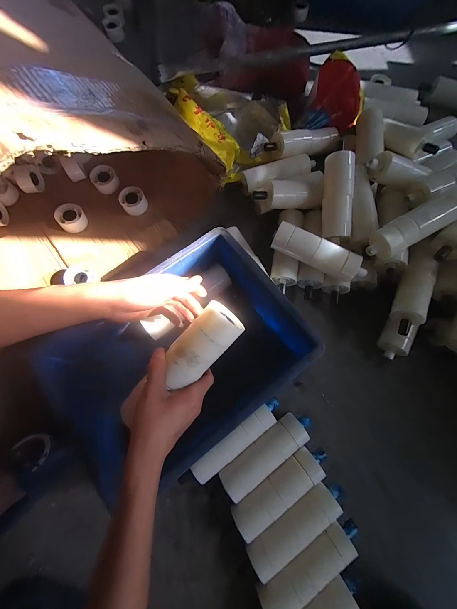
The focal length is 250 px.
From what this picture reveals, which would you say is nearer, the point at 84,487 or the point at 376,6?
the point at 84,487

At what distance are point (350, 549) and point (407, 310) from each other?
0.440 meters

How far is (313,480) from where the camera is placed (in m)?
0.463

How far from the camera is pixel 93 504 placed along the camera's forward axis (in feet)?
1.519

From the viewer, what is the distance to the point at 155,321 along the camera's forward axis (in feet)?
1.673

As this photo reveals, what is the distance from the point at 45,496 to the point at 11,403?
189 millimetres

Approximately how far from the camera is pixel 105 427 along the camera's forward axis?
1.372ft

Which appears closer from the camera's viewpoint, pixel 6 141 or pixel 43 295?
pixel 6 141

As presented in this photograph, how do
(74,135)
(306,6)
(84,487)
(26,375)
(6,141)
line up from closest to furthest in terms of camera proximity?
(6,141)
(74,135)
(84,487)
(26,375)
(306,6)

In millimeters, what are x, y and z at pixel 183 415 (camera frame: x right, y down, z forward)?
(-55, 135, 309)

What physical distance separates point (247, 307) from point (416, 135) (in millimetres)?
594

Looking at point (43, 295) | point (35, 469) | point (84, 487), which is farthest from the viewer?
point (84, 487)

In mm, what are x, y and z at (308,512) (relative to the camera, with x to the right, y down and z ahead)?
(141, 367, 446)

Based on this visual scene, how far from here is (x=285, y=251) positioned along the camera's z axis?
537 millimetres

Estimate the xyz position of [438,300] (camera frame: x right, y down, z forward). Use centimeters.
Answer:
(46.4, -0.8, 56.0)

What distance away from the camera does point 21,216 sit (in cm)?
61.5

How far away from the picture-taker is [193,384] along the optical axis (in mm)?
338

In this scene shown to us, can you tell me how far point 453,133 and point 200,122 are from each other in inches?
28.12

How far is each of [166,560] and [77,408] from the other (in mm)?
337

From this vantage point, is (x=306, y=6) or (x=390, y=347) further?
(x=306, y=6)

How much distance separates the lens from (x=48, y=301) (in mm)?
305

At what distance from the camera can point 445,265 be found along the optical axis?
52.4 cm

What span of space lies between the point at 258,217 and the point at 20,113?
484 mm
